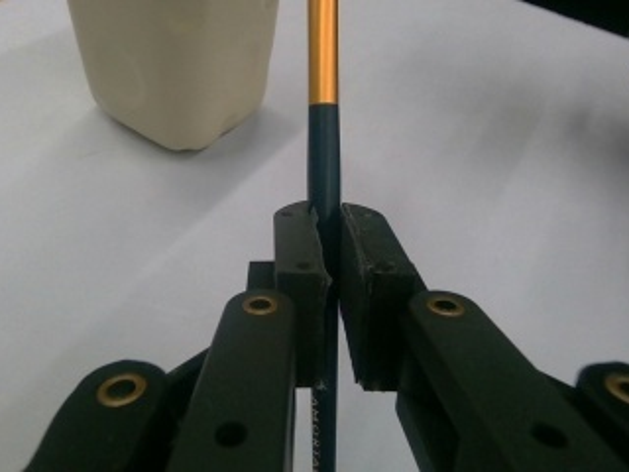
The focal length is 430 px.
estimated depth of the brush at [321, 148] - 9 cm
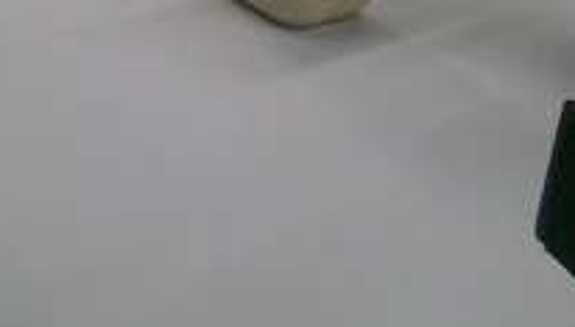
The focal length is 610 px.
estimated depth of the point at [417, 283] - 22 cm
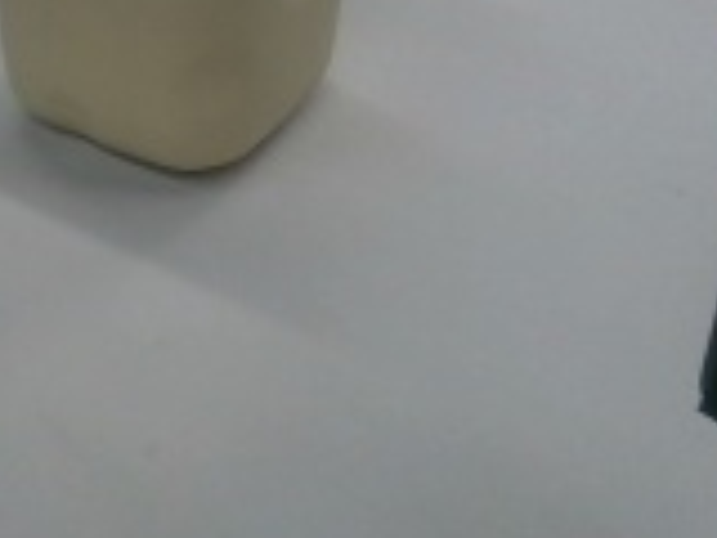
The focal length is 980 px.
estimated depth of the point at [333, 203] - 27 cm
